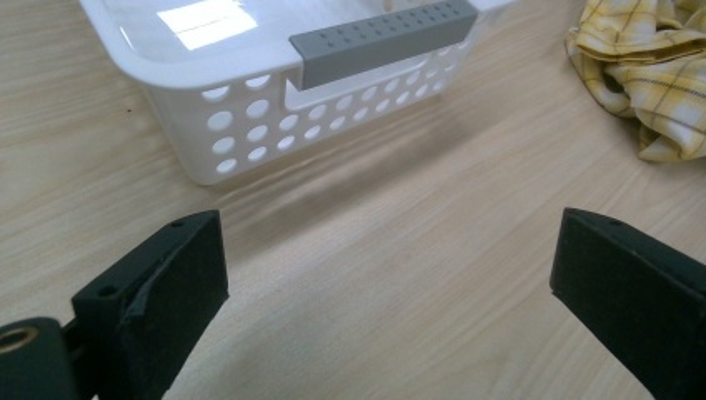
The distance between the lens and the point at <152, 210> is 15.2 centimetres.
From the lens, the point at <385, 25> is about 12.3 centimetres away.
From where the picture was taken, the point at <638, 254> is about 6.9 centimetres away.
Of the point at <541, 180> and the point at <380, 229>, the one farther from the camera is the point at <541, 180>.
